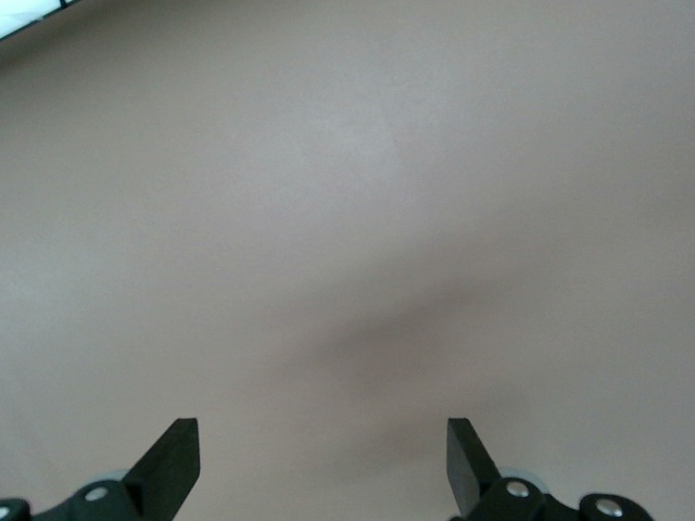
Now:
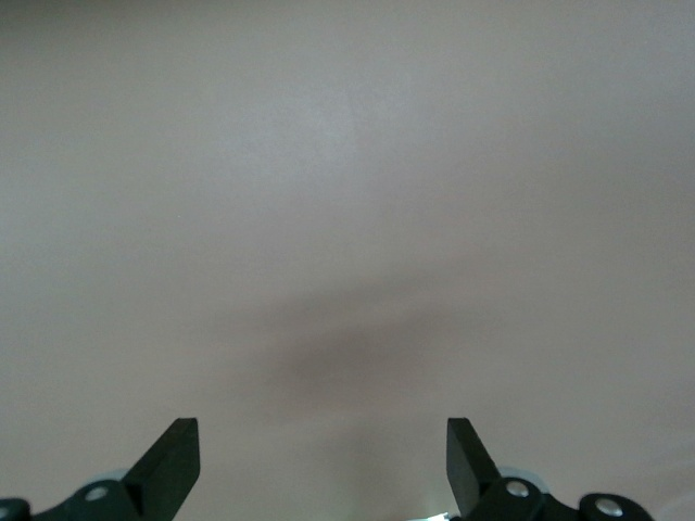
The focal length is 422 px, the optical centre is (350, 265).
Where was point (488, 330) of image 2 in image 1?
[580, 345]
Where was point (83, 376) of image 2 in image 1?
[146, 446]
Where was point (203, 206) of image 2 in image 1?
[241, 254]
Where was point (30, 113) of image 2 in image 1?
[53, 186]
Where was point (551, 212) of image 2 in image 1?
[639, 198]
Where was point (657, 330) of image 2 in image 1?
out of view
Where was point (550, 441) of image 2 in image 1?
[674, 464]
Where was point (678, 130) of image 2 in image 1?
out of view
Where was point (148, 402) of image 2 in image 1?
[215, 466]
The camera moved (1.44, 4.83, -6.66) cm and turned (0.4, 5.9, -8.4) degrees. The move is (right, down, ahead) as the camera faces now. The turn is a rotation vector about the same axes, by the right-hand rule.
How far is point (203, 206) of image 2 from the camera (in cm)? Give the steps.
In image 1: (241, 254)
Lens distortion: small
Without the rotation = (241, 254) rotated by (-0.4, -5.9, 8.4) degrees = (196, 237)
Shift in y = 237 - 206 = 31 px
Pixels from centre = 237 - 265 = -28 px
Depth = (focal length * move down - pixels from centre * move ahead) / shift = (422 * 4.83 - (-28) * (-6.66)) / 31 = (2038.26 - 186.48) / 31 = 1851.78 / 31 = 59.7 cm
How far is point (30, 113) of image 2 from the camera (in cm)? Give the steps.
In image 1: (53, 186)
Lens distortion: small
Without the rotation = (53, 186) rotated by (-0.4, -5.9, 8.4) degrees = (0, 133)
Shift in x = 0 - 30 = -30 px
Pixels from centre = 0 - 350 = -350 px
Depth = (focal length * move right - pixels from centre * move ahead) / shift = (422 * 1.44 - (-350) * (-6.66)) / (-30) = (607.68 - 2331) / (-30) = -1723.32 / (-30) = 57.4 cm
